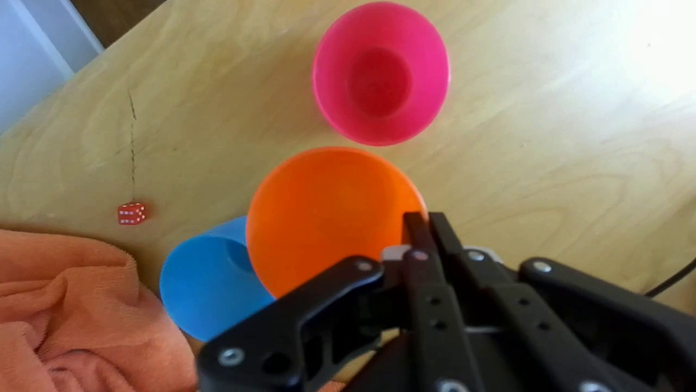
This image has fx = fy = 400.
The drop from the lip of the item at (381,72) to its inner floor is 0.082 metres.
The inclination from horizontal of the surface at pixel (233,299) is 88°.
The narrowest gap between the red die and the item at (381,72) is 0.181 metres.
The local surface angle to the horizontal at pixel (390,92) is 2°.
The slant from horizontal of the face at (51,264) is 8°.
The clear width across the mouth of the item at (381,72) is 0.071 metres.
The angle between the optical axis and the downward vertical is 14°.
